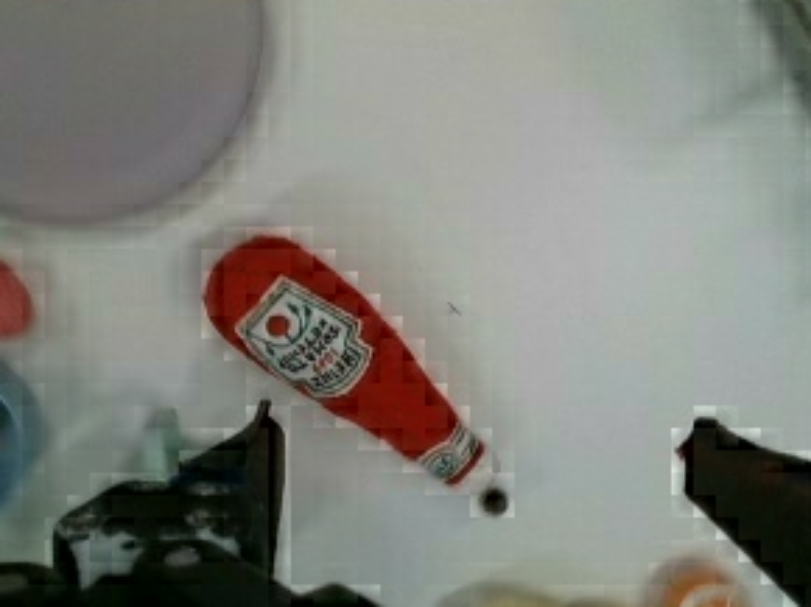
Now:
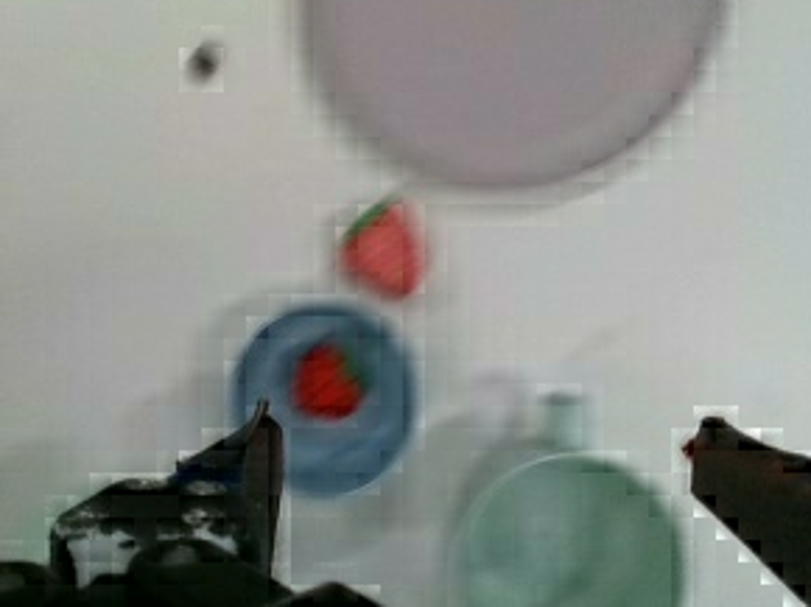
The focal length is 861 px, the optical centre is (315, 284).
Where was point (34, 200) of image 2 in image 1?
[460, 184]
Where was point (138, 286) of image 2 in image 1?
[563, 249]
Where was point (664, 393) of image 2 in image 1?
out of view
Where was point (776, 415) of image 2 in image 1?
out of view
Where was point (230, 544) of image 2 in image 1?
on the gripper
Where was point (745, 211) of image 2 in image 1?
out of view
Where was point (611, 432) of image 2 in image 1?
out of view
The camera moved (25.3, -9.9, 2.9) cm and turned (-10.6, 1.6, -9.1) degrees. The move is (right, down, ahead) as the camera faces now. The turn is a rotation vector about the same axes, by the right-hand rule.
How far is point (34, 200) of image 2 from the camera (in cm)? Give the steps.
Same point in image 1: (460, 184)
Lens distortion: small
Without the rotation = (460, 184) rotated by (10.6, -1.6, 9.1) degrees = (468, 42)
Shift in x = 468 - 34 = 434 px
Pixels from centre = 468 - 315 = 153 px
Depth = (focal length * move right - pixels from centre * move ahead) / shift = (861 * 25.3 - 153 * 2.9) / 434 = (21783.3 - 443.7) / 434 = 21339.6 / 434 = 49.2 cm
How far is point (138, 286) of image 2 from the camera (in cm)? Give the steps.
Same point in image 1: (563, 249)
Lens distortion: small
Without the rotation = (563, 249) rotated by (10.6, -1.6, 9.1) degrees = (557, 127)
Shift in x = 557 - 138 = 419 px
Pixels from centre = 557 - 315 = 242 px
Depth = (focal length * move right - pixels from centre * move ahead) / shift = (861 * 25.3 - 242 * 2.9) / 419 = (21783.3 - 701.8) / 419 = 21081.5 / 419 = 50.3 cm
